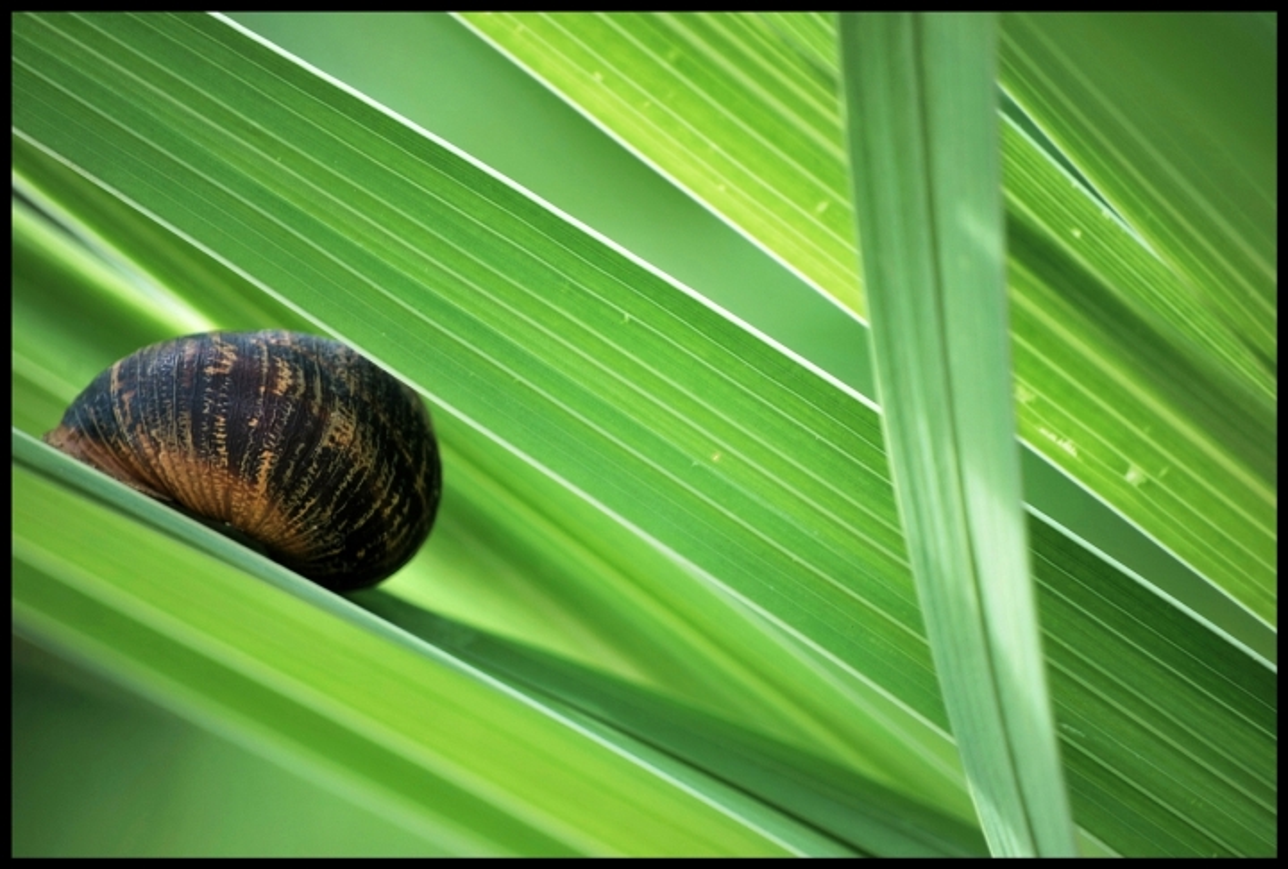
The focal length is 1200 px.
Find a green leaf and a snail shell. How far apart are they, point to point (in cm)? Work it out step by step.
Green leaf: pixel (632, 428), depth: about 8.7 cm
Snail shell: pixel (271, 446), depth: about 9.4 cm
Offset across the image: about 2.8 cm
Depth offset = 9.4 - 8.7 = 0.7 cm
Distance = sqrt(offset across the image^2 + depth offset^2) = sqrt(2.8^2 + 0.7^2) = 2.9 cm
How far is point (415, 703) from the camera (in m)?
0.078
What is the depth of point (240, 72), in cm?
8.7
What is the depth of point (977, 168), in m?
0.051
